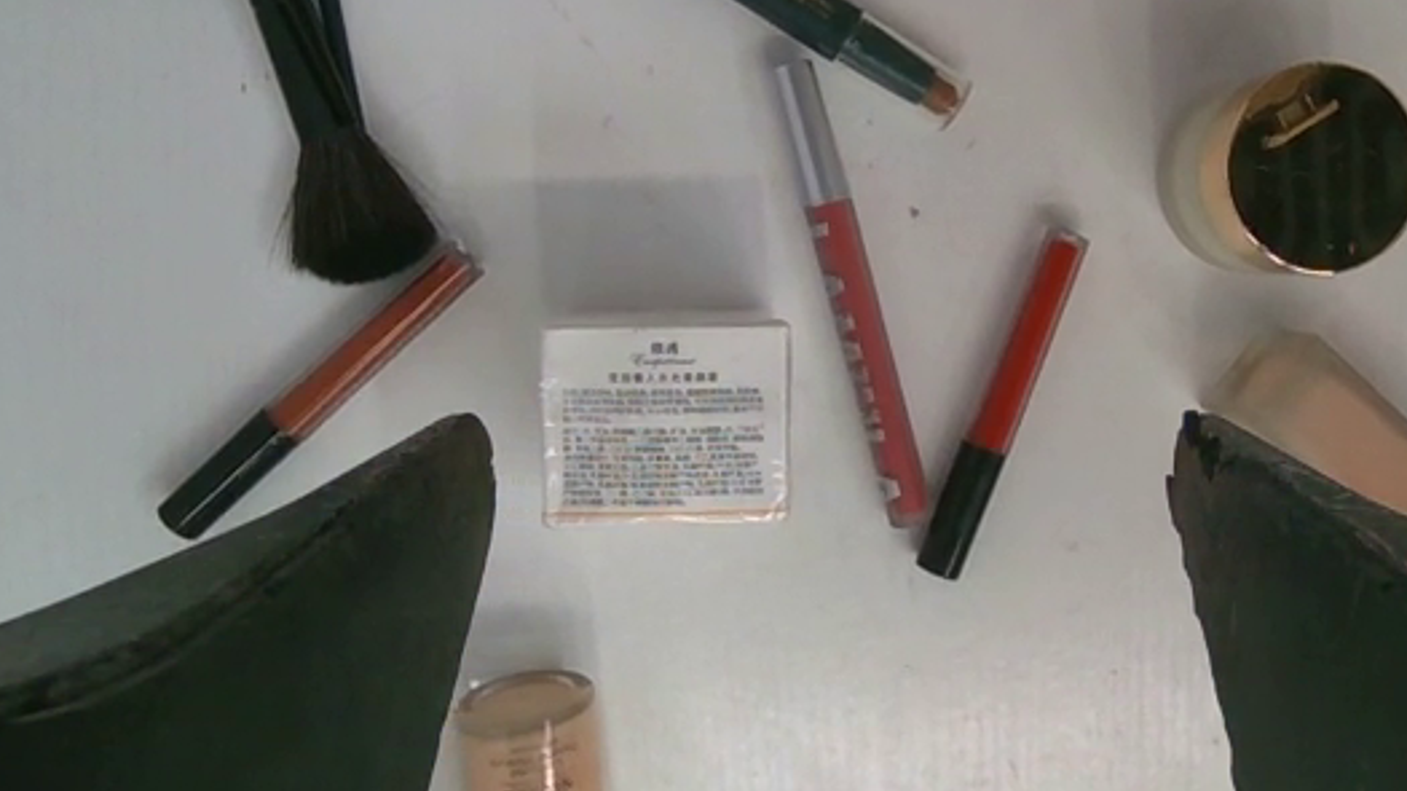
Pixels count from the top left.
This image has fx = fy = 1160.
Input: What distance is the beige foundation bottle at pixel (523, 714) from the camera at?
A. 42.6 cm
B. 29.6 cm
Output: B
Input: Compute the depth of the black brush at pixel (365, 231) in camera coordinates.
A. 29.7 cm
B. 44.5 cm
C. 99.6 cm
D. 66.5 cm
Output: A
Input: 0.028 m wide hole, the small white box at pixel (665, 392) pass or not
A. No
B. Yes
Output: A
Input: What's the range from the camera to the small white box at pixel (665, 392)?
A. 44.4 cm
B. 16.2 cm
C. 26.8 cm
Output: C
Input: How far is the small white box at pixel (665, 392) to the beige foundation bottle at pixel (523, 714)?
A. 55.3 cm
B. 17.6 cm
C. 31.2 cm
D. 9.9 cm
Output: D
